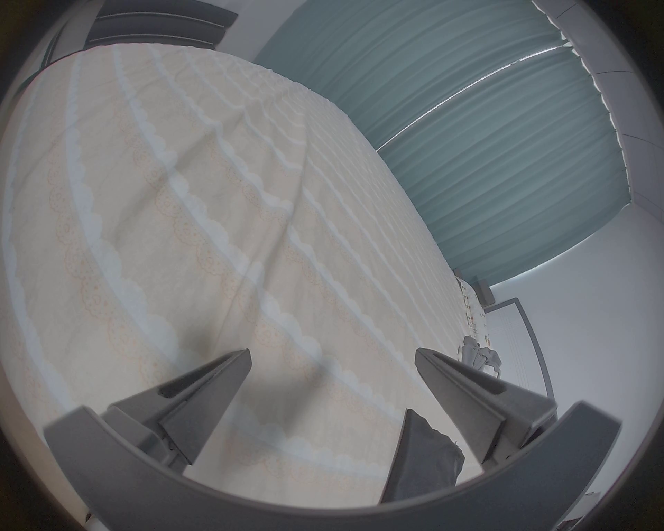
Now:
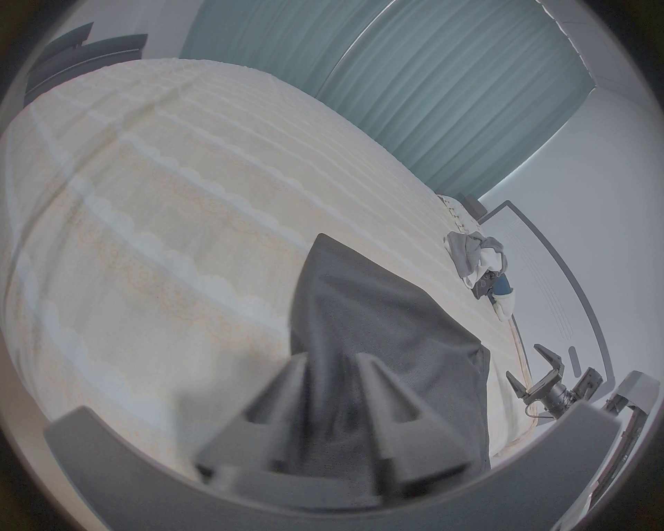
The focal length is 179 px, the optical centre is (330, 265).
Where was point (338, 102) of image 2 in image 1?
[397, 159]
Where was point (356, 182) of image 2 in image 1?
[423, 320]
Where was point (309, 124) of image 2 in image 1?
[394, 226]
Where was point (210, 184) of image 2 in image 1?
[365, 388]
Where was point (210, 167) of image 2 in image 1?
[362, 363]
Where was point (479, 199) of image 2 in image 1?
[491, 287]
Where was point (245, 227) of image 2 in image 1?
[383, 421]
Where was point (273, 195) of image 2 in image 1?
[392, 380]
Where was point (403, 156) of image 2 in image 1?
[438, 230]
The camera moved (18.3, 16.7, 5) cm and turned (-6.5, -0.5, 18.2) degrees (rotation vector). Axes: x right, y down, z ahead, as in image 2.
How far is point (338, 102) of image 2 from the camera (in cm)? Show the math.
Same point in image 1: (397, 159)
Lens distortion: too large to triangulate
Depth ≈ 111.8 cm
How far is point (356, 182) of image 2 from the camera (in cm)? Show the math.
Same point in image 1: (423, 320)
Lens distortion: too large to triangulate
Depth ≈ 31.9 cm
